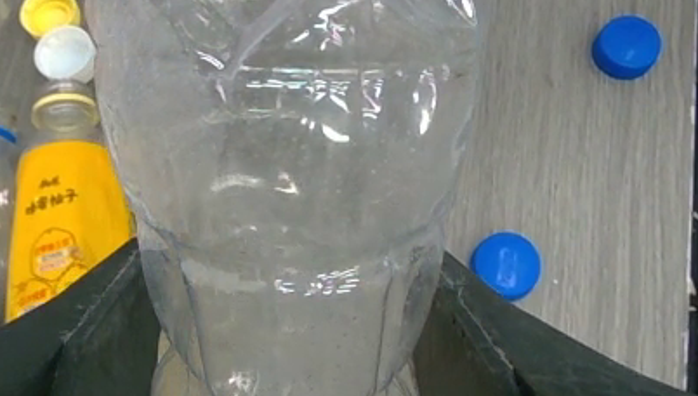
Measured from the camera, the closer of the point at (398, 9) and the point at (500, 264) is the point at (398, 9).
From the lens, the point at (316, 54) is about 92 millimetres away.
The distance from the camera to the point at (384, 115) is 96 millimetres.
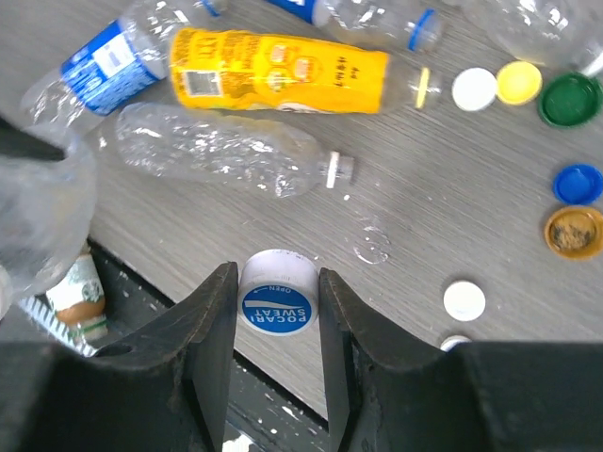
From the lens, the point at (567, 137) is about 313 millimetres away.
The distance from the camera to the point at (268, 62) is 306 millimetres.
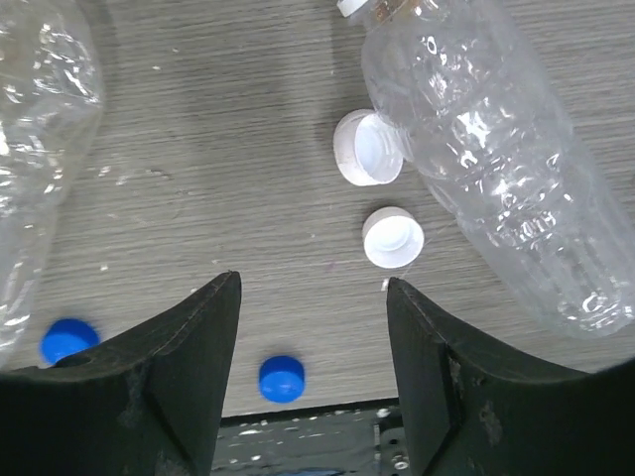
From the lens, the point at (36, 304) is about 245 millimetres away.
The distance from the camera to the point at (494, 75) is 157 millimetres.
